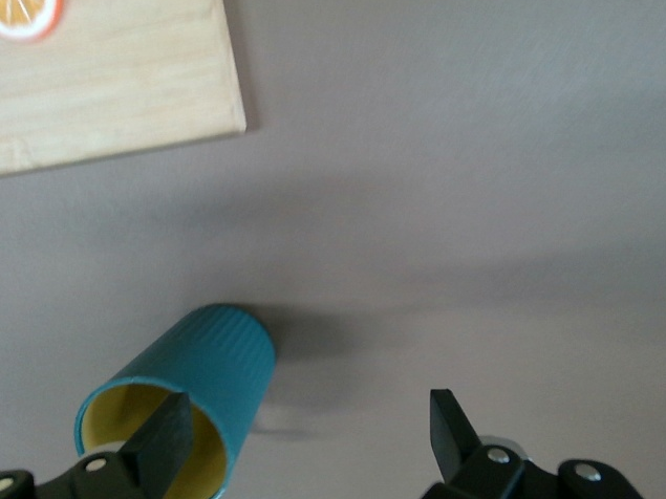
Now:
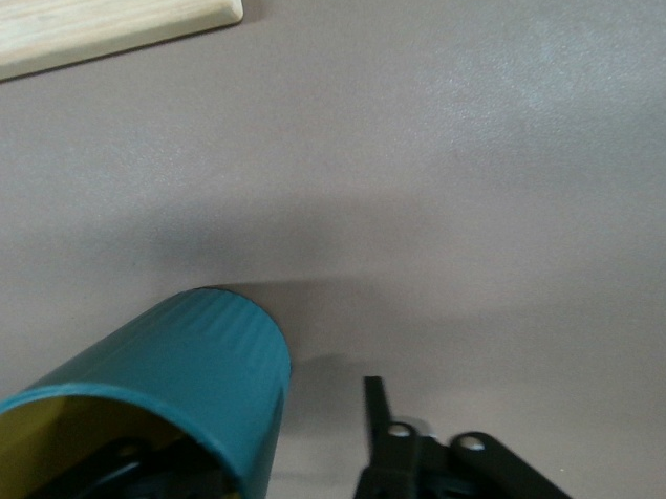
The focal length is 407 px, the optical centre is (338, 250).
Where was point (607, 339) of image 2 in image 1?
[489, 342]
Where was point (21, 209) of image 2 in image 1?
[96, 243]
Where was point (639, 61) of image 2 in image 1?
[505, 165]
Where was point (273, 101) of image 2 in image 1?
[267, 180]
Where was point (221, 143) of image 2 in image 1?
[232, 205]
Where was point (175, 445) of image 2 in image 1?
on the gripper
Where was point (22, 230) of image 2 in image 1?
[96, 256]
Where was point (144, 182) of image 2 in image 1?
[180, 229]
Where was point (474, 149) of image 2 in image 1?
[400, 216]
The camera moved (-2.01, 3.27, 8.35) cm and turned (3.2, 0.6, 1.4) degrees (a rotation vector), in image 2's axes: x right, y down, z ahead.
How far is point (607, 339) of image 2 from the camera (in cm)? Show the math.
Match in image 1: (489, 342)
Lens distortion: small
Without the rotation = (489, 342) rotated by (-3.2, -0.6, -1.4) degrees = (489, 362)
Parallax in x = 489 - 607 = -118 px
Pixels from centre = 489 - 338 = 151 px
Depth = (focal length * move right - pixels from centre * move ahead) / parallax = (407 * (-2.01) - 151 * 8.35) / (-118) = (-818.07 - 1260.85) / (-118) = -2078.92 / (-118) = 17.6 cm
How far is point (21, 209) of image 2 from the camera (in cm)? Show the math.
Match in image 1: (96, 243)
Lens distortion: small
Without the rotation = (96, 243) rotated by (-3.2, -0.6, -1.4) degrees = (90, 272)
Parallax in x = 90 - 21 = 69 px
Pixels from centre = 90 - 338 = -248 px
Depth = (focal length * move right - pixels from centre * move ahead) / parallax = (407 * (-2.01) - (-248) * 8.35) / 69 = (-818.07 - (-2070.8)) / 69 = 1252.73 / 69 = 18.2 cm
